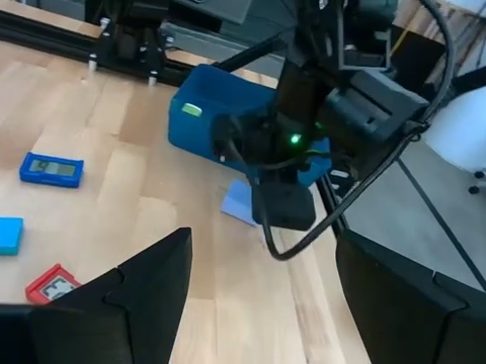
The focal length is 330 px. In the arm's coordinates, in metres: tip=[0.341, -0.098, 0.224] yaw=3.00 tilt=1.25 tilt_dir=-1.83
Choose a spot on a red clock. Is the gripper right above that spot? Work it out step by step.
Red clock: pixel (55, 283)
Where the gripper would land: below the picture
Error right in the picture ~ -0.104 m
Error up in the picture ~ 0.097 m
Picture right, in the arm's axes = (cos(yaw), sin(yaw)) = (cos(3.00), sin(3.00)) = (-0.990, 0.141)
Picture up, in the arm's axes = (-sin(yaw), cos(yaw)) = (-0.141, -0.990)
Move = error right * picture right + error up * picture up = -0.104 * (-0.990, 0.141) + 0.097 * (-0.141, -0.990) = (0.089, -0.111) m
Target = tip + move = (0.341, -0.098) + (0.089, -0.111) = (0.430, -0.209) m
Length of the move = sqrt(0.089**2 + (-0.111)**2) = 0.142 m
Lined up (within 0.02 m)? 0.142 >= 0.02, so no
